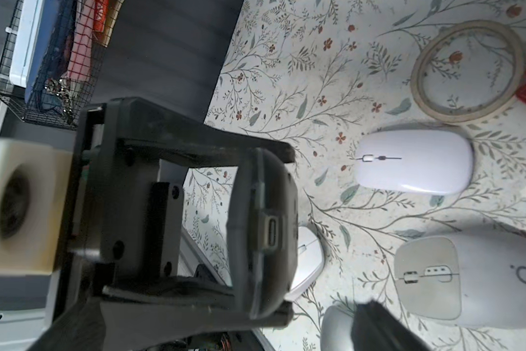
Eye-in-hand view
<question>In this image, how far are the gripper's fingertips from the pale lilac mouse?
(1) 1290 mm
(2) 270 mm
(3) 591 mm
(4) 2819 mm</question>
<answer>(2)</answer>
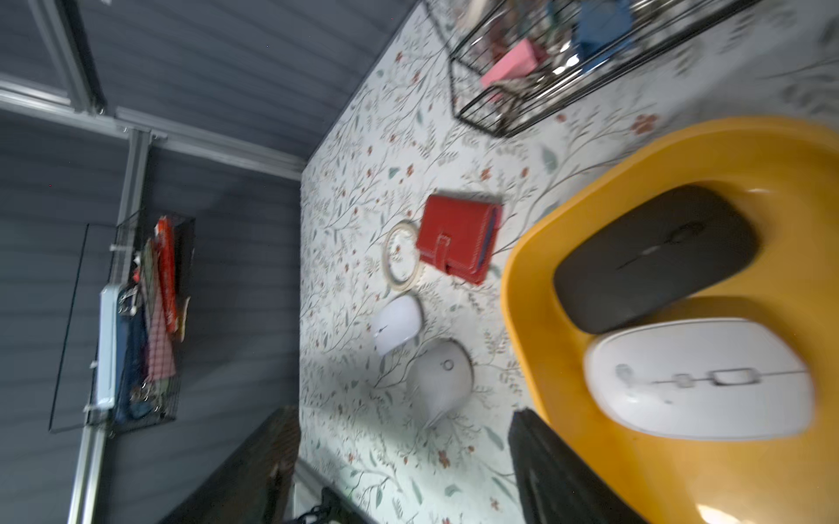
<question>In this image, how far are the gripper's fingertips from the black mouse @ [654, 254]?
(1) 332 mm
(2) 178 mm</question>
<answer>(2)</answer>
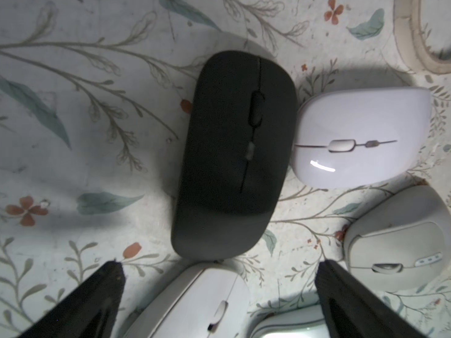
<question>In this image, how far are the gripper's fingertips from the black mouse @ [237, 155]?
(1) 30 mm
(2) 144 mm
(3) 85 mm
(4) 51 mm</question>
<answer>(4)</answer>
